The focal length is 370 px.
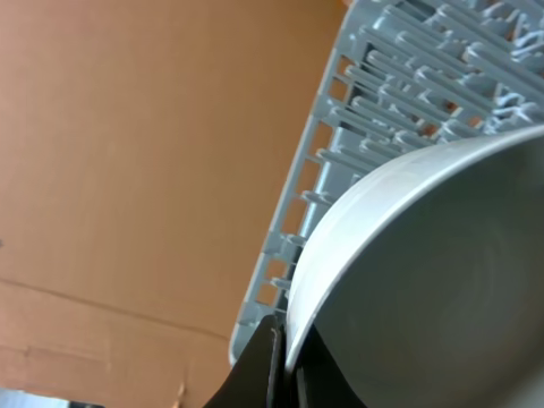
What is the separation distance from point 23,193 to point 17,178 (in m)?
0.023

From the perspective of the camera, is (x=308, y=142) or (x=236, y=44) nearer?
(x=308, y=142)

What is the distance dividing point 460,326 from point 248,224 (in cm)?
52.2

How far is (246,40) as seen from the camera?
648mm

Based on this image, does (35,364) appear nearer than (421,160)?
No

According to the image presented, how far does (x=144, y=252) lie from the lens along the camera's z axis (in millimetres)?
594

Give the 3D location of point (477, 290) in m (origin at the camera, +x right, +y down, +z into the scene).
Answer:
(0.072, 0.030, 0.125)

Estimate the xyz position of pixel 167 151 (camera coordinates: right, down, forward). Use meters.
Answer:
(-0.170, -0.086, 0.607)

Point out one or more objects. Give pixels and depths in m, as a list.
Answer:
- round white bowl (468, 261): 0.122 m

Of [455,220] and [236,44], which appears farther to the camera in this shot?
[236,44]

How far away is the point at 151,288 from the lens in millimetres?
596

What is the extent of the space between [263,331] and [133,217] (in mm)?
552

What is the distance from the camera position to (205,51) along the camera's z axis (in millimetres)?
628

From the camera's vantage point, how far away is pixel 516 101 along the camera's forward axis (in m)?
0.278

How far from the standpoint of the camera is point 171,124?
61.1 cm

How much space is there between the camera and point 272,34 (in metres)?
0.660

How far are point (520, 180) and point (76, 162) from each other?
599 millimetres

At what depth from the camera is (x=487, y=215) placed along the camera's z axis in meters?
0.114
